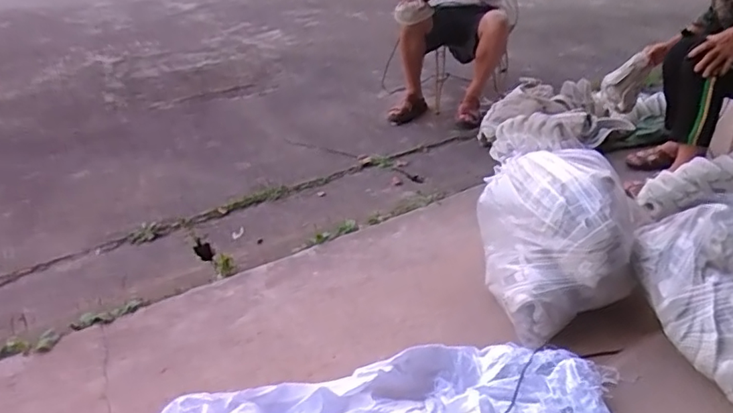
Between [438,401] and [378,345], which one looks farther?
[378,345]

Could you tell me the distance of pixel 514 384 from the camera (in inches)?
39.45

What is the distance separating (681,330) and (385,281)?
67.8 centimetres

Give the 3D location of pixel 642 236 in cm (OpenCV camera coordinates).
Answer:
(60.1, 6.5, 116.0)

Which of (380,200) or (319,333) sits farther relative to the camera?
(380,200)

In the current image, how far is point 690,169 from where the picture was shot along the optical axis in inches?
60.94

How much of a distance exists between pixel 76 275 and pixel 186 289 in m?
0.405

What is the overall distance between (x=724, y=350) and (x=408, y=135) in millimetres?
1647

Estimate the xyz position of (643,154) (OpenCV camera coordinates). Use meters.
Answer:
(0.987, -0.185, 1.898)

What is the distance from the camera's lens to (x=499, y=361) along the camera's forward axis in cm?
105.7

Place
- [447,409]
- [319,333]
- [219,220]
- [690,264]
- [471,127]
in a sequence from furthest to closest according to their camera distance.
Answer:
[471,127], [219,220], [319,333], [690,264], [447,409]

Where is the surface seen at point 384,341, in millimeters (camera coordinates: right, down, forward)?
(40, 307, 1211)

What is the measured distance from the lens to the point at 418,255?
1496mm

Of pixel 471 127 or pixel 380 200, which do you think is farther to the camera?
pixel 471 127

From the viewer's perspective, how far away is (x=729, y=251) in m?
1.039

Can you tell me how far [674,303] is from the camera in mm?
1027

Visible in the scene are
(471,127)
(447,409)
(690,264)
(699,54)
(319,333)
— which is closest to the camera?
(447,409)

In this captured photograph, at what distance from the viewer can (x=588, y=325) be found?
1205 mm

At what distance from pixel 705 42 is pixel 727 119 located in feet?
2.410

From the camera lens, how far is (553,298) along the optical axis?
1120 millimetres

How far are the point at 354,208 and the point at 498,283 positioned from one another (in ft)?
2.326

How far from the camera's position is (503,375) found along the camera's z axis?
3.347ft

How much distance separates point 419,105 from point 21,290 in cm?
185.1
